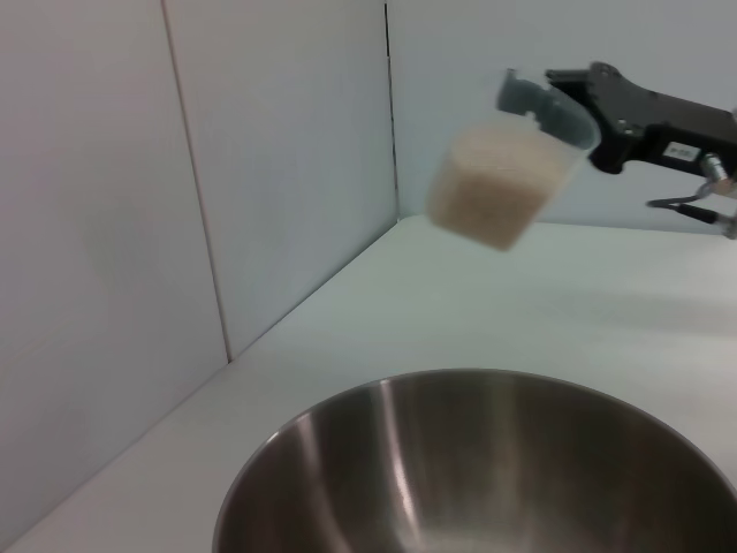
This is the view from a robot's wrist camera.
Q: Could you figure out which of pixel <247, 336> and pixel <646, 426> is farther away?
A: pixel <247, 336>
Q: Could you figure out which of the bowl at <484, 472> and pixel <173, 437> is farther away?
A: pixel <173, 437>
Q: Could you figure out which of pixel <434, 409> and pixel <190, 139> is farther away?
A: pixel <190, 139>
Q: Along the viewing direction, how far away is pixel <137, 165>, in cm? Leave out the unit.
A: 47.7
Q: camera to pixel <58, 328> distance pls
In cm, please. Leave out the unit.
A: 43.5
